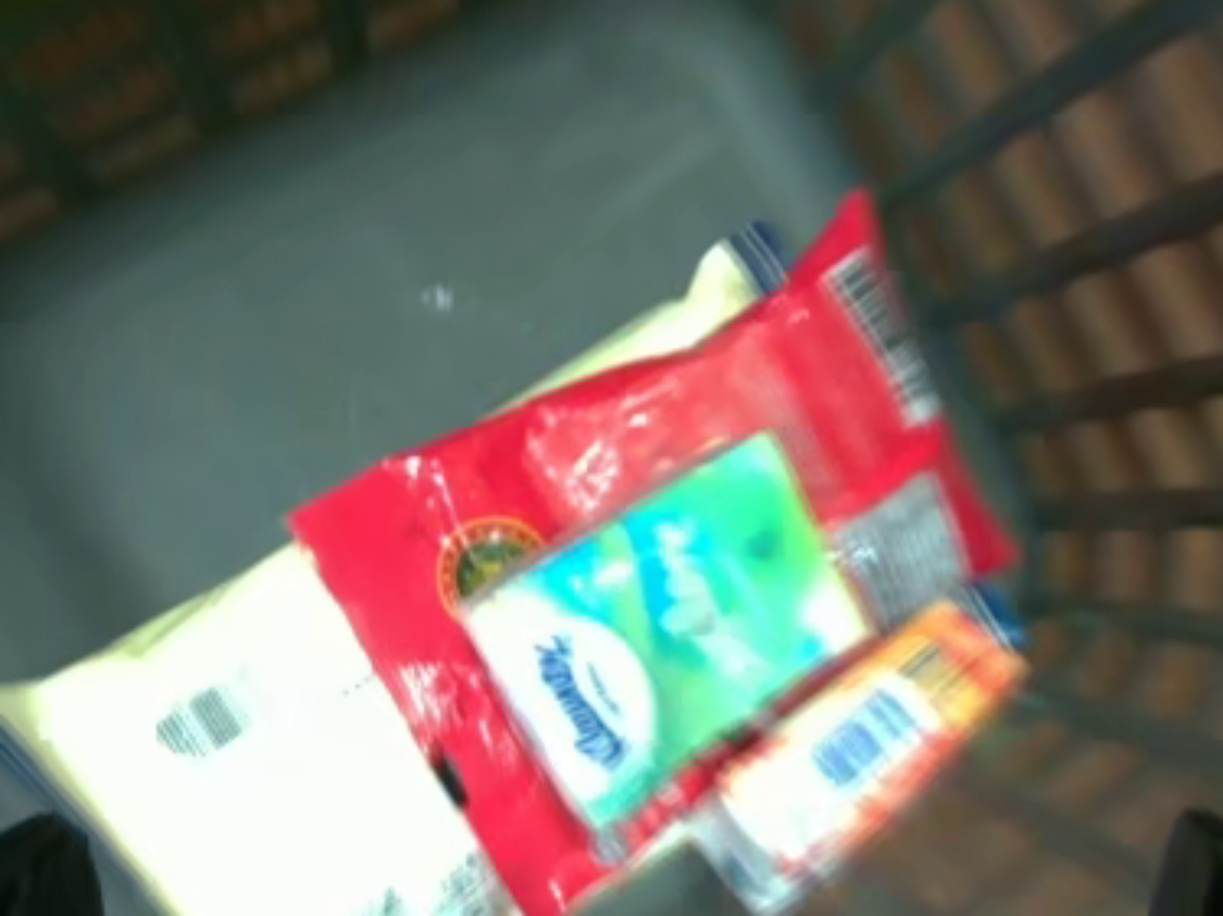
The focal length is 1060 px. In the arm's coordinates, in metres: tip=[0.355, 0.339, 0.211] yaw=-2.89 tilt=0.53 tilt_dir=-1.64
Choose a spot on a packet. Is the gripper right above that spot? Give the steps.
Packet: pixel (826, 780)
Going straight down, the gripper lands at: (505, 674)
Error right in the picture ≈ 0.068 m
Error up in the picture ≈ -0.021 m
Picture right, in the arm's axes = (cos(yaw), sin(yaw)) = (cos(-2.89), sin(-2.89)) = (-0.969, -0.249)
Picture up, in the arm's axes = (-sin(yaw), cos(yaw)) = (0.249, -0.969)
Move = error right × picture right + error up × picture up = 0.068 × (-0.969, -0.249) + (-0.021) × (0.249, -0.969) = (-0.071, 0.003) m
Goal = tip + move = (0.355, 0.339) + (-0.071, 0.003) = (0.284, 0.342) m
Length of the move = √((-0.071)² + 0.003²) = 0.071 m
Lined up (within 0.02 m)? 0.071 ≥ 0.02, so no
